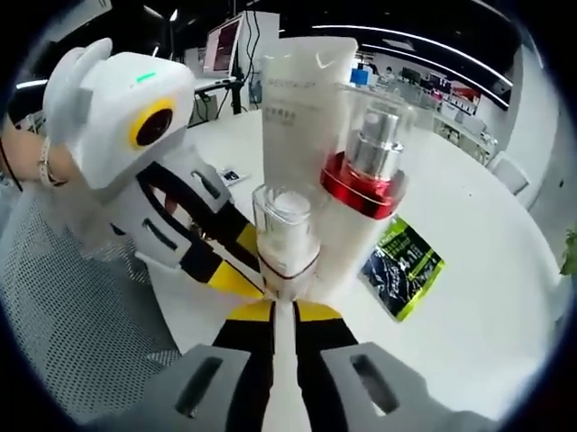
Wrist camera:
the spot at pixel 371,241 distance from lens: 9 cm
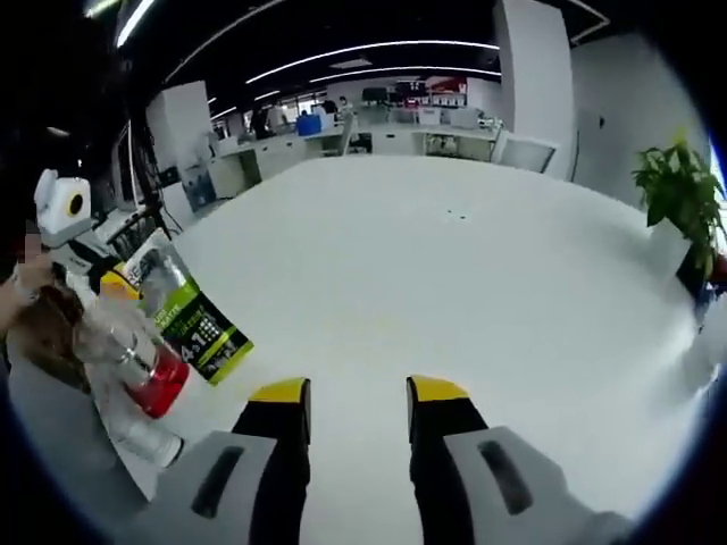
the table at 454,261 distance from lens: 32 cm
